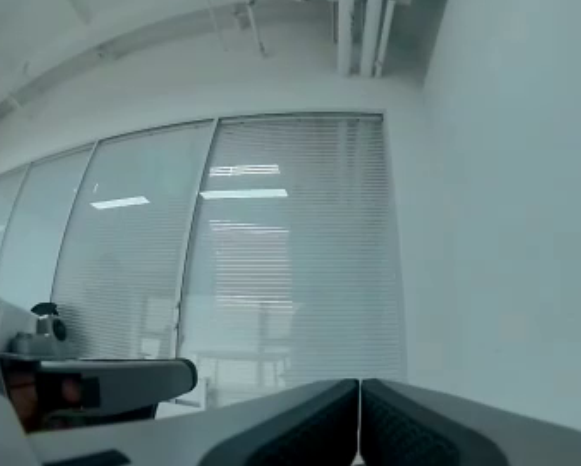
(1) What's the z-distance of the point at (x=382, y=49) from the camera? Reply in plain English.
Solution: Looking through the camera, the point at (x=382, y=49) is about 144.1 centimetres away.
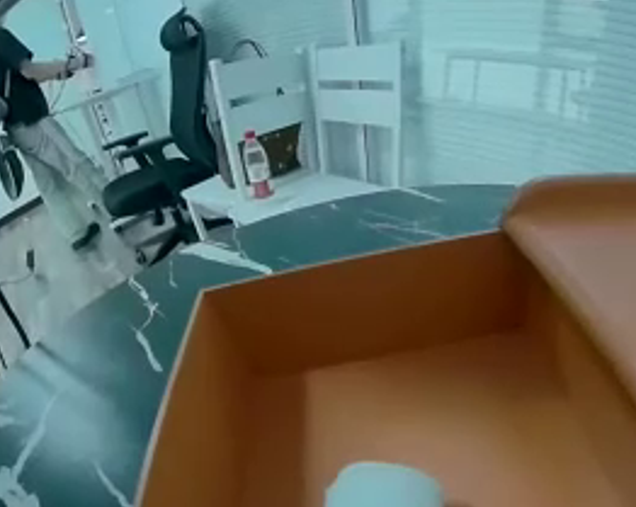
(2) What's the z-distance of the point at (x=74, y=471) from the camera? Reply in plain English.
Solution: Looking through the camera, the point at (x=74, y=471) is about 13.8 centimetres away.
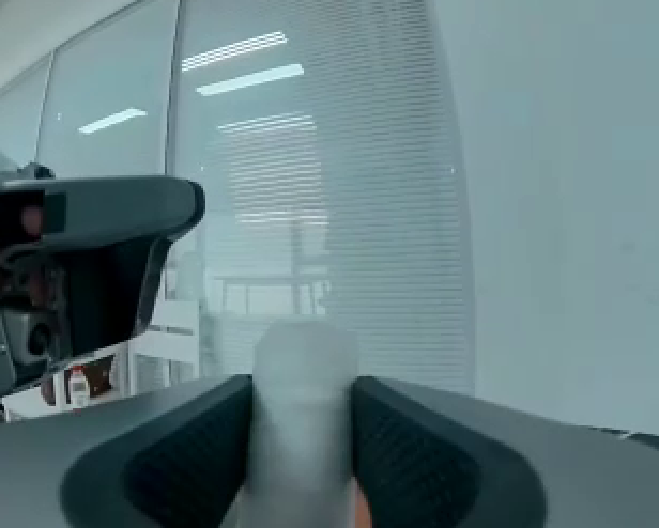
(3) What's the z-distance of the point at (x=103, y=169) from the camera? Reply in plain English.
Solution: Looking through the camera, the point at (x=103, y=169) is about 126.7 centimetres away.
